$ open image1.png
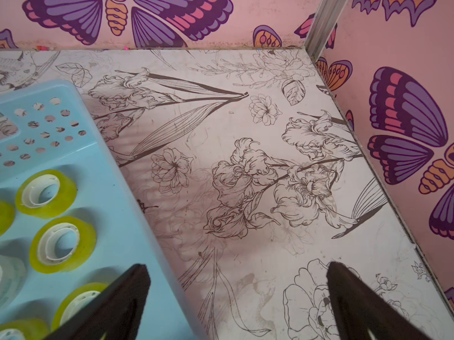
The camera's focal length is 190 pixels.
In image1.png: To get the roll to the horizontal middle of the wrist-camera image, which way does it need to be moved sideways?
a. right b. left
a.
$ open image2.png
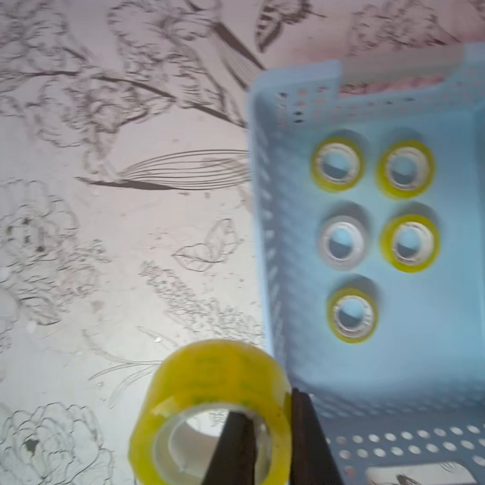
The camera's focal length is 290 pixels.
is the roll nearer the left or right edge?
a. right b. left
a.
